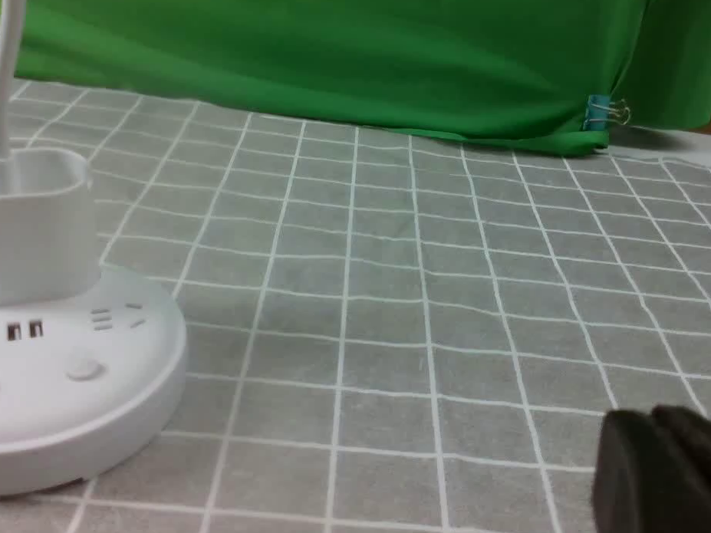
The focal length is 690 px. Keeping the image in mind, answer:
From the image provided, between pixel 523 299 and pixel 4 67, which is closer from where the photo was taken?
pixel 4 67

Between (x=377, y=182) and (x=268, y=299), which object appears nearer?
(x=268, y=299)

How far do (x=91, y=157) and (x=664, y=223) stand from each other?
17.55 inches

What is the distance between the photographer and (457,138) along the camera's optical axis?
641 mm

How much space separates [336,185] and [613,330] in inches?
9.22

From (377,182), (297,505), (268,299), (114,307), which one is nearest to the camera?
(297,505)

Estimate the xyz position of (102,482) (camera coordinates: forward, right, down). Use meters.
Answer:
(0.288, -0.102, 0.088)

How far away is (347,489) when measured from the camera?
296 millimetres

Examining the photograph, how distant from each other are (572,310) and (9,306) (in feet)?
1.02

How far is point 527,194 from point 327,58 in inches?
8.61

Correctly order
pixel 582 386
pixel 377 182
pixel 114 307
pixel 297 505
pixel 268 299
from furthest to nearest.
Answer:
pixel 377 182 > pixel 268 299 > pixel 582 386 > pixel 114 307 > pixel 297 505

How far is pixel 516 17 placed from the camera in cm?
60.1

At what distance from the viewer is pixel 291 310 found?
1.309 feet

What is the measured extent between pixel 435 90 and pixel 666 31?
213 mm

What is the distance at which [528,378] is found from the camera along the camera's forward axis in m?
0.37

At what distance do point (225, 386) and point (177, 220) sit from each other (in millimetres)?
163

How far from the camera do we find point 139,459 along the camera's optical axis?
0.30m

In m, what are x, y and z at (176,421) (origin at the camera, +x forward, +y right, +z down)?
(0.320, -0.081, 0.070)

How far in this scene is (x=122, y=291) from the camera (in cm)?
34.6

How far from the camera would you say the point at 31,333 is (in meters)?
0.31

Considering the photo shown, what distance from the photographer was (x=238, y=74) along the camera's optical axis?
25.41 inches

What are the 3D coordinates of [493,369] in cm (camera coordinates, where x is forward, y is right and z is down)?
(37.3, 7.5, 5.6)

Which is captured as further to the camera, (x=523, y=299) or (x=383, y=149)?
(x=383, y=149)
